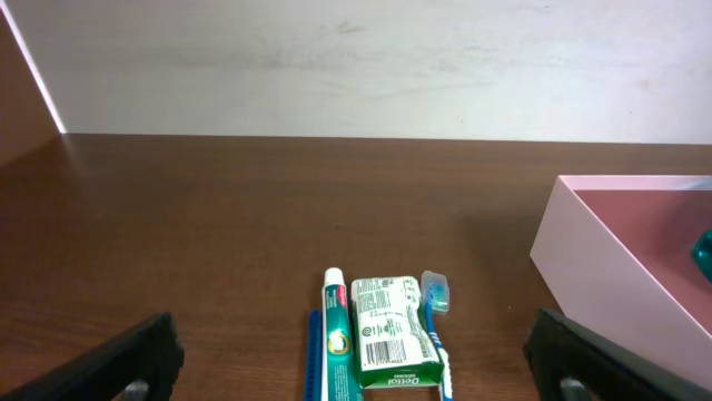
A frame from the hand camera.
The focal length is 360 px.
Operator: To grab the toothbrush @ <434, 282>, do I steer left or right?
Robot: right
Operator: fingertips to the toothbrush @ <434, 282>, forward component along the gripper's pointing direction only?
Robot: Approximately 0.186 metres.
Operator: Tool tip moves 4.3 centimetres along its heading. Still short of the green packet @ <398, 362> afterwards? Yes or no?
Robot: Yes
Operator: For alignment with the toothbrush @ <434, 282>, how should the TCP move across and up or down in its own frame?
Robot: It's 0.069 metres right and 0.133 metres down.
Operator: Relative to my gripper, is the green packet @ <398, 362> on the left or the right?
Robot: It's right for the green packet @ <398, 362>.
